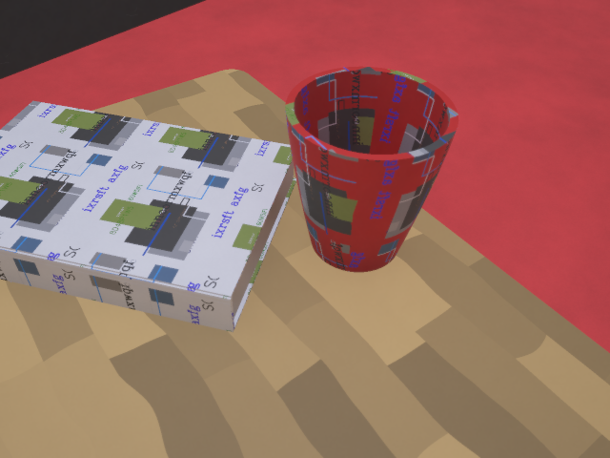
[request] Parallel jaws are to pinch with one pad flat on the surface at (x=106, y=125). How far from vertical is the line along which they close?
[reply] 0 degrees
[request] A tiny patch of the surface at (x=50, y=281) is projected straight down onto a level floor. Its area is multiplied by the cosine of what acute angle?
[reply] 90 degrees
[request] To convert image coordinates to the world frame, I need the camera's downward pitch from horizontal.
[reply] 44 degrees
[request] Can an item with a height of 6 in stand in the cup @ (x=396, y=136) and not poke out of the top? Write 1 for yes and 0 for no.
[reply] 0
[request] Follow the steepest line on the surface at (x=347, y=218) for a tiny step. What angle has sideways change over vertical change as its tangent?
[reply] 10 degrees
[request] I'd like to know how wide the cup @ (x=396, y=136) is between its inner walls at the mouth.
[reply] 3 in
